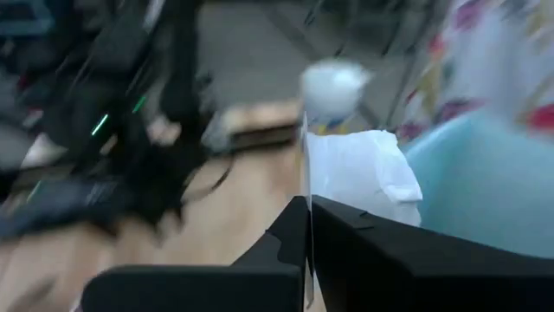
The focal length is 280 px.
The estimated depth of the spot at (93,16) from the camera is 7.0 ft.
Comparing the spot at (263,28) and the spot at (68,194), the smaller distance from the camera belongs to the spot at (68,194).
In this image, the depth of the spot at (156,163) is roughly 1.2 ft.
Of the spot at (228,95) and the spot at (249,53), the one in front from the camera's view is the spot at (228,95).
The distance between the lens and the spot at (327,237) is 0.2 ft.
